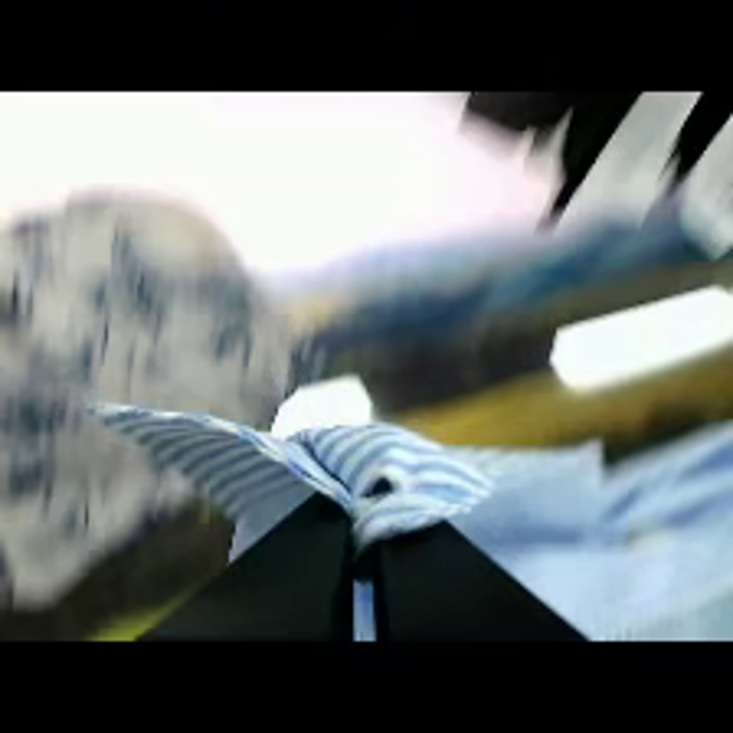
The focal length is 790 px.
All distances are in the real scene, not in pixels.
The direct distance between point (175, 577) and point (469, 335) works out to 0.390m.
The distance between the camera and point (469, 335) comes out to 0.820m.
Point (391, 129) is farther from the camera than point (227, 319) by 0.191m.
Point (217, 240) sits 0.781m from the camera.
